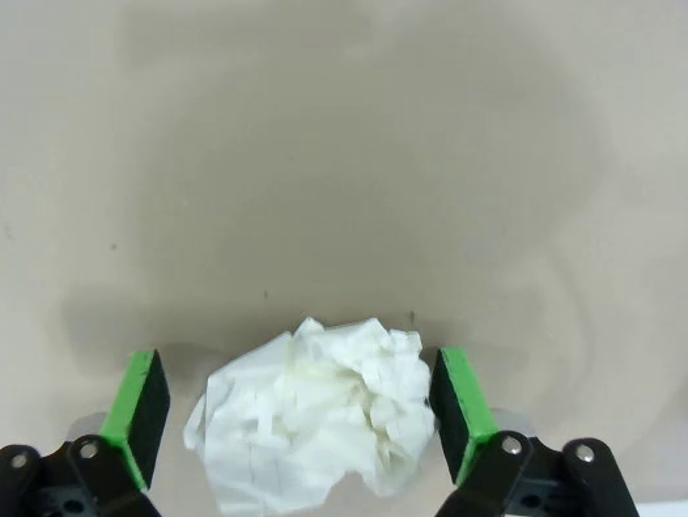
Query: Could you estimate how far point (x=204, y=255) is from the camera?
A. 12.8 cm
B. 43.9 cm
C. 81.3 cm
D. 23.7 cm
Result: A
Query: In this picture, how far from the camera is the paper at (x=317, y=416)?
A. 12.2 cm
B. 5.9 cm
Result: A
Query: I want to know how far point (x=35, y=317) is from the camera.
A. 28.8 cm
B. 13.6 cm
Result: B
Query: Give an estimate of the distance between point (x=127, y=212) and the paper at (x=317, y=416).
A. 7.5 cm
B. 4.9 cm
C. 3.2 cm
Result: A
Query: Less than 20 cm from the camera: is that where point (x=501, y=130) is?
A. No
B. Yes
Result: B
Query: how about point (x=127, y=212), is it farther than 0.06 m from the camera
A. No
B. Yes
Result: B
